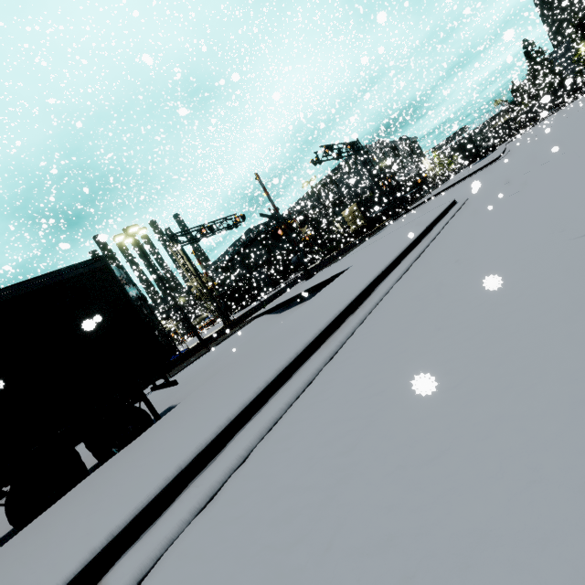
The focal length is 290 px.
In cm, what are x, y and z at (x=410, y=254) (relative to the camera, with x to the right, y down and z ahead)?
(289, -93, 715)

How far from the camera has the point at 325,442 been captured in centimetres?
231

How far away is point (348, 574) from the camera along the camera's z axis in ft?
4.31

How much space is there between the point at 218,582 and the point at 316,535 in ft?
2.19

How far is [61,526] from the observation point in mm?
3152

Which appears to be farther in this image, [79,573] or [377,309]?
[377,309]

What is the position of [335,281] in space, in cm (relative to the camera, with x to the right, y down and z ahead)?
(136, -33, 915)

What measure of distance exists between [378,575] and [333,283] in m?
8.06

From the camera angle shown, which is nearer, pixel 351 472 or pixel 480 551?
pixel 480 551

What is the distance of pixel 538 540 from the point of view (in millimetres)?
1047

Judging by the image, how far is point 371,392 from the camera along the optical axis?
8.47 feet

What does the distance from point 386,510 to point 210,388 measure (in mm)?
4316

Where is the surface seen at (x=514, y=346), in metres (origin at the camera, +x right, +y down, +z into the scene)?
(1.56, 0.38, 2.06)

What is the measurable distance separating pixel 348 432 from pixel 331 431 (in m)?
0.20

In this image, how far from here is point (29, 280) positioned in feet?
18.3

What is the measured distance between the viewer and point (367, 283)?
228 inches

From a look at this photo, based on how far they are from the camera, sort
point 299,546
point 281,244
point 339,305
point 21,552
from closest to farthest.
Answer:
point 299,546, point 21,552, point 339,305, point 281,244

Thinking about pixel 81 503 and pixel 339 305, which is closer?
pixel 81 503

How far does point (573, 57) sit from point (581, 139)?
3851 inches

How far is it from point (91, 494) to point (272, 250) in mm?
48690

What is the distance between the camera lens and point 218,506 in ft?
7.71

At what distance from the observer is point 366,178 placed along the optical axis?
64.4m

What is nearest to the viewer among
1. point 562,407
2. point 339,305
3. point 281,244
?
point 562,407
